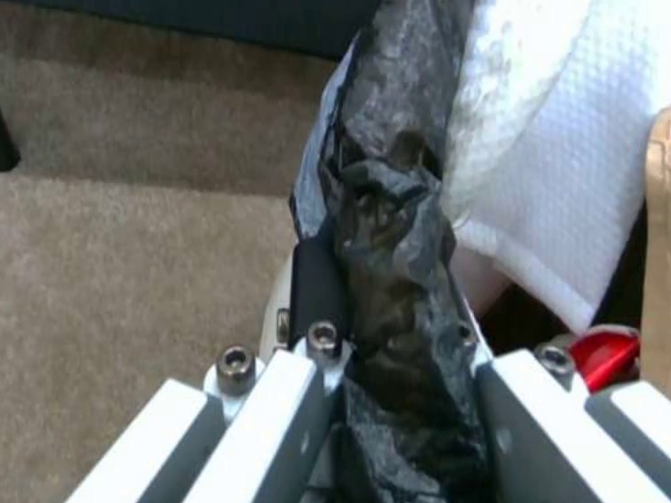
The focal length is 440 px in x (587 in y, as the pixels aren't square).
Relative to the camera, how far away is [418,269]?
0.318 feet

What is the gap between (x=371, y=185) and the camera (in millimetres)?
102

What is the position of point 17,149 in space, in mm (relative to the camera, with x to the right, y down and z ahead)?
(-336, -81, 450)

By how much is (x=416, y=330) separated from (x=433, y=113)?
0.04 meters

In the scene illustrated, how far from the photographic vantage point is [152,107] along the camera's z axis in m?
0.52

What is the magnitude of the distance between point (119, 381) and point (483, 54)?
0.39 metres

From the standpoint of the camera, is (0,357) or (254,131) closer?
(0,357)

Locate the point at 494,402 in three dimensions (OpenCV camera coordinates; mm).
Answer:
(31, 22, 87)

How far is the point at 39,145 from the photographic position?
1.505 ft

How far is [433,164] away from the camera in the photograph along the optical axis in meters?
0.11

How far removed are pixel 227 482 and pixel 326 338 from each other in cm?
3.7

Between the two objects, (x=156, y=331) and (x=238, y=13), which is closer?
(x=238, y=13)

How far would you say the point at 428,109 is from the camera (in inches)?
4.24

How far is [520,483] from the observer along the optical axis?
81mm

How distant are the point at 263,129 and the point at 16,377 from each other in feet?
1.07

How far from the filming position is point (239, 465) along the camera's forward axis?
2.67 inches

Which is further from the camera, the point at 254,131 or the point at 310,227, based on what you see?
the point at 254,131

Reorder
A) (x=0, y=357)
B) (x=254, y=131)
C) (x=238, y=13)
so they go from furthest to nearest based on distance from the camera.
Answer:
(x=254, y=131), (x=0, y=357), (x=238, y=13)

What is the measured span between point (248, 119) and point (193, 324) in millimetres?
216

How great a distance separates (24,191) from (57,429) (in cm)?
18.9

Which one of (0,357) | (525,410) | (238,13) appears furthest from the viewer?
(0,357)

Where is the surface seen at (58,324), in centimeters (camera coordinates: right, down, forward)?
(-25.7, 5.1, 40.2)

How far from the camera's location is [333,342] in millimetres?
96
